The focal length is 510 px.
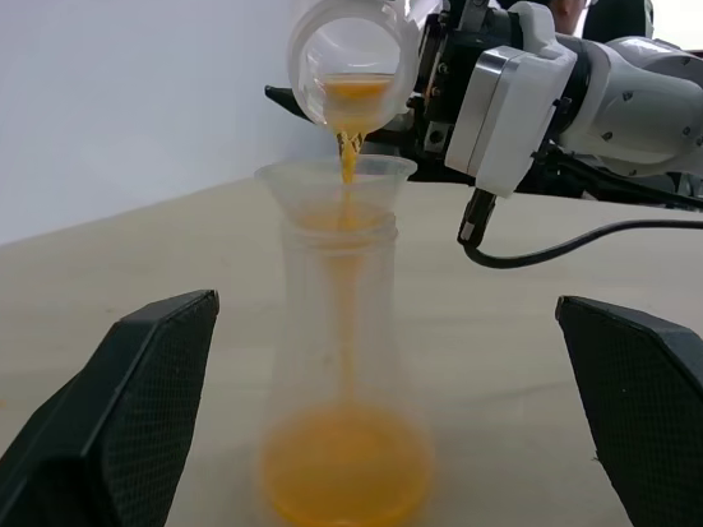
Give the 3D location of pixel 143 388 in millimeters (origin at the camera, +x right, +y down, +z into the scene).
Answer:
(-28, 17, 66)

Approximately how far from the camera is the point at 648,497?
0.069 metres

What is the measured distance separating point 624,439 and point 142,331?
7.4cm

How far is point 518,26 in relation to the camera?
19.9cm

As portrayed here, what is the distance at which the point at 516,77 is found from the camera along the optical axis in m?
0.169

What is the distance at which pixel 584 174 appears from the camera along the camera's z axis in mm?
265

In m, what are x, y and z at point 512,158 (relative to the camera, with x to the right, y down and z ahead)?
(0.058, -0.038, 0.183)

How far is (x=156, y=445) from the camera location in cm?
6.9

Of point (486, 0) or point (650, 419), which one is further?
point (486, 0)

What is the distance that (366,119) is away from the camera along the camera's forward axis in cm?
19.4

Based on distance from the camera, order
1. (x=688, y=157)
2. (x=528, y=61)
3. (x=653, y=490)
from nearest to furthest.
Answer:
(x=653, y=490) → (x=528, y=61) → (x=688, y=157)

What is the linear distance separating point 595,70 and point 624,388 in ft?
0.599

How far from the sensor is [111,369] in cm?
6.5

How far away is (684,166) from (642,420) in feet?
0.728

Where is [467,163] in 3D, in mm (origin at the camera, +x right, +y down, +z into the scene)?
(43, -37, 187)

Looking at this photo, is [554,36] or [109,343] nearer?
[109,343]

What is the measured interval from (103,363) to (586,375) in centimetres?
7.9

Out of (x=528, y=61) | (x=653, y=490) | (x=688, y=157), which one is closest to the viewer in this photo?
(x=653, y=490)

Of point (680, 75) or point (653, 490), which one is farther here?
point (680, 75)

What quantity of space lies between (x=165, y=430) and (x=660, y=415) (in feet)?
0.230

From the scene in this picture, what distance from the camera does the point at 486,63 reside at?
0.173 m

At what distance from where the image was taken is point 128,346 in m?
0.069

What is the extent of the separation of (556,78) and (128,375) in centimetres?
16.7
